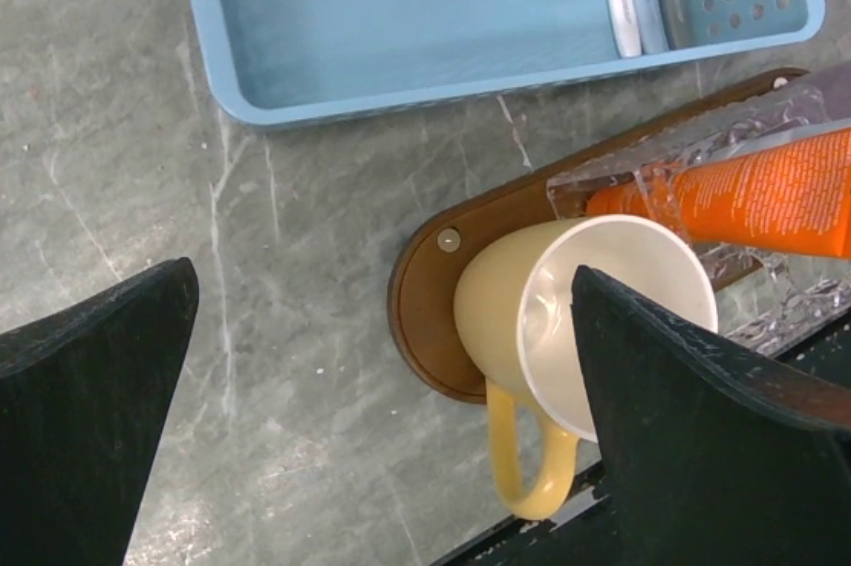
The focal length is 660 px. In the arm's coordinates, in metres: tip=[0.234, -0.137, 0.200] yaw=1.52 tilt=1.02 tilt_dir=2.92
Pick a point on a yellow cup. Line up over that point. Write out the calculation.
Yellow cup: at (516, 282)
Where the gripper would land: (294, 278)
Offset right in the picture ≈ 0.065 m
Offset up in the picture ≈ 0.000 m
Picture right, in the arm's axes = (cos(yaw), sin(yaw)) = (cos(1.52), sin(1.52)) = (0.051, 0.999)
Picture up, in the arm's axes = (-sin(yaw), cos(yaw)) = (-0.999, 0.051)
Move = offset right × picture right + offset up × picture up = 0.065 × (0.051, 0.999) + 0.000 × (-0.999, 0.051) = (0.003, 0.065) m
Goal = tip + move = (0.234, -0.137) + (0.003, 0.065) = (0.237, -0.072) m
Distance to move = √(0.003² + 0.065²) = 0.065 m
Lined up already (within 0.02 m)? 0.065 ≥ 0.02, so no
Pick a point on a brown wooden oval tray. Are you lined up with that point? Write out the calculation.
Brown wooden oval tray: at (511, 207)
Where the gripper would land: (294, 278)
Offset right in the picture ≈ 0.104 m
Offset up in the picture ≈ 0.037 m
Picture right, in the arm's axes = (cos(yaw), sin(yaw)) = (cos(1.52), sin(1.52)) = (0.051, 0.999)
Picture up, in the arm's axes = (-sin(yaw), cos(yaw)) = (-0.999, 0.051)
Move = offset right × picture right + offset up × picture up = 0.104 × (0.051, 0.999) + 0.037 × (-0.999, 0.051) = (-0.032, 0.106) m
Goal = tip + move = (0.234, -0.137) + (-0.032, 0.106) = (0.202, -0.031) m
Distance to move = √((-0.032)² + 0.106²) = 0.111 m
Lined up (within 0.02 m)? 0.111 ≥ 0.02, so no
